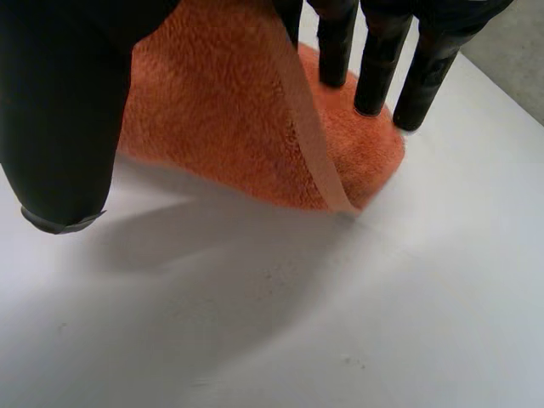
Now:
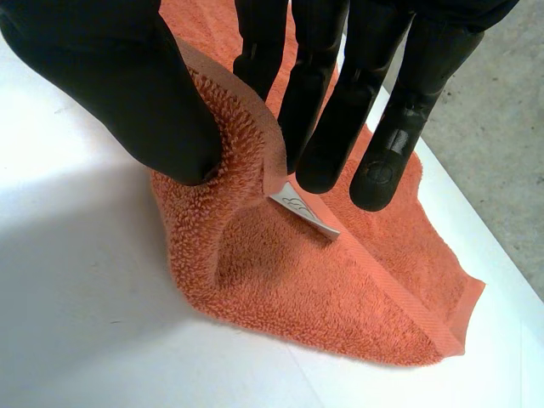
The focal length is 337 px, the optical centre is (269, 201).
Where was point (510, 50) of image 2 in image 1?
out of view
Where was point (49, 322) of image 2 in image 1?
[129, 382]
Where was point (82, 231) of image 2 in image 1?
[164, 277]
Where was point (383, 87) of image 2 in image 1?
[498, 87]
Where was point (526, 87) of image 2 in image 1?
out of view
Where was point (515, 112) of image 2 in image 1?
out of view
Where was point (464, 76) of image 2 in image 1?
out of view
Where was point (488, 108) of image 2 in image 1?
out of view
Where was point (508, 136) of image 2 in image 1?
out of view
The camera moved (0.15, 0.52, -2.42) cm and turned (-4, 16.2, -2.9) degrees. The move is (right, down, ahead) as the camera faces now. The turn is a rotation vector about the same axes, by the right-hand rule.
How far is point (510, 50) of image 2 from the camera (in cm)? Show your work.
Match in image 1: out of view, so can't triangulate
Estimated depth ≈ 51.2 cm
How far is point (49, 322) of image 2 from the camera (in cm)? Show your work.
Match in image 1: (129, 382)
Lens distortion: small
With the camera's turn undone = (129, 382) rotated by (4, -16.2, 2.9) degrees = (-4, 372)
Disparity in x = -4 - 49 = -53 px
Pixels from centre = -4 - 269 = -273 px
Depth = (focal length * move right - pixels from centre * move ahead) / disparity = (337 * 0.15 - (-273) * (-2.42)) / (-53) = (50.55 - 660.66) / (-53) = -610.11 / (-53) = 11.5 cm
